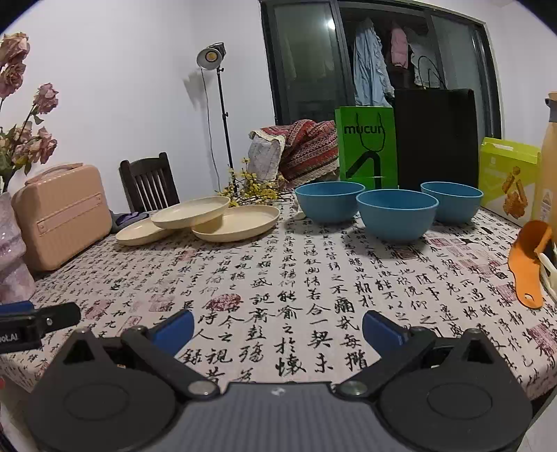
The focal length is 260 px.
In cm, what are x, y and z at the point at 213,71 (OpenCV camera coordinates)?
(-50.6, -138.6, 160.0)

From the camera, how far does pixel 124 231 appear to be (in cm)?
62.5

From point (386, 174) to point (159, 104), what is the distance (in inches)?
53.42

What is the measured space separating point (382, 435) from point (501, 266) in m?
0.41

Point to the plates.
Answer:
(190, 212)

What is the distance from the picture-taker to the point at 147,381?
0.171 ft

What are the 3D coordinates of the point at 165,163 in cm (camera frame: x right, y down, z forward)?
(-64.1, -49.3, 130.3)

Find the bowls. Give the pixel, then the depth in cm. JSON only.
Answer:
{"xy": [397, 215], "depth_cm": 35.6}

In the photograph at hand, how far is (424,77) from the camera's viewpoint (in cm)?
219.0

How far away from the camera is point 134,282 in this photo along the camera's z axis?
39.7 cm

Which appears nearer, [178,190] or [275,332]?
[275,332]

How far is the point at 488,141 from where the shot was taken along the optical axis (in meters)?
0.47

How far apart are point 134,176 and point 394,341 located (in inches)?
48.73

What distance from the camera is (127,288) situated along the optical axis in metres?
0.38

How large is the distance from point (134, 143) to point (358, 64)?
246.5 cm

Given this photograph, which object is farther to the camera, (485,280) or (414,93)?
(414,93)

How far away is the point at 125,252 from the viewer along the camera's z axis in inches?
21.00

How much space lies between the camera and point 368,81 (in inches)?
87.58

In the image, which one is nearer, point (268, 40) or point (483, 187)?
point (483, 187)

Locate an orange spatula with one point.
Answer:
(527,271)
